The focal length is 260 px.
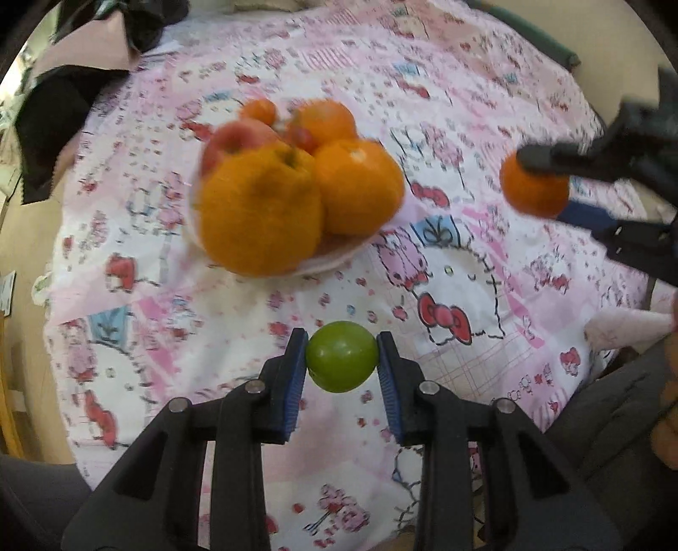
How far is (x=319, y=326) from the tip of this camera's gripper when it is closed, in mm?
74

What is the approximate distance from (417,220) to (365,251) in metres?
0.067

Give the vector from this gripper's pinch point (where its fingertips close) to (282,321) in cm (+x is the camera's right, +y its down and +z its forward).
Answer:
(-4.5, 0.4, 6.7)

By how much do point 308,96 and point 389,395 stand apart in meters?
0.382

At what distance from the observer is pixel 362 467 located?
0.151m

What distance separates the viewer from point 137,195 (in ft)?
0.734

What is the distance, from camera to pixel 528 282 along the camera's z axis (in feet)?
0.755

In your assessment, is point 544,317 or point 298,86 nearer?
point 544,317

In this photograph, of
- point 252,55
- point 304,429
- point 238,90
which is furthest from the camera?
point 252,55

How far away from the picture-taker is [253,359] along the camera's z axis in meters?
0.181

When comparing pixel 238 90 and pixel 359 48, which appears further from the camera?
pixel 359 48

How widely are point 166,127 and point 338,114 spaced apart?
10.08 inches

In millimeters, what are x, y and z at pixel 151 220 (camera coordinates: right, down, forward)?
(-195, -53, 214)

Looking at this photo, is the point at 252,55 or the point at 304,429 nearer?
the point at 304,429

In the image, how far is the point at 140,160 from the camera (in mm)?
240

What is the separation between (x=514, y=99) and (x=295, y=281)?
623 millimetres

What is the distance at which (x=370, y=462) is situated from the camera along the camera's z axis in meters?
0.153

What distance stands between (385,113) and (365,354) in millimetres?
333

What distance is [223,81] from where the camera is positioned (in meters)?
0.323

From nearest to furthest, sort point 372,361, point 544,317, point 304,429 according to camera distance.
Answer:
point 372,361 < point 304,429 < point 544,317

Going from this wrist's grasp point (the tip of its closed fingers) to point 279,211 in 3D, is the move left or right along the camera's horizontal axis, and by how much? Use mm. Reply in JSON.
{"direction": "left", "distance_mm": 32}

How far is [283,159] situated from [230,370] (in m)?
0.152

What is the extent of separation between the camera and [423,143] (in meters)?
0.298

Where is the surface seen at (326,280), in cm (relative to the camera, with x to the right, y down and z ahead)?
(-1.2, 0.8, 21.7)

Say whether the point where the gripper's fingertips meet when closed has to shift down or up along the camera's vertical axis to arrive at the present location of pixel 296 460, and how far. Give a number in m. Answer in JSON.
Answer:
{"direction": "down", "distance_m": 0.101}

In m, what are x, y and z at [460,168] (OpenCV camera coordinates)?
(0.150, -0.129, 0.284)

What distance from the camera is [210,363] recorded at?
175mm
